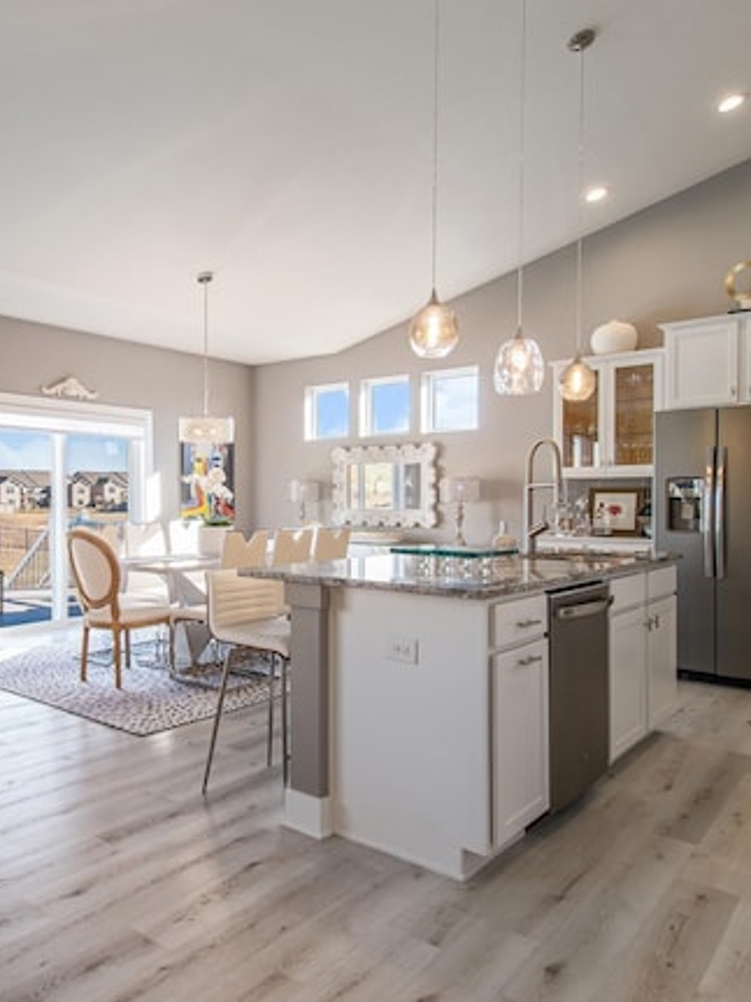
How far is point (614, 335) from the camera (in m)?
5.465
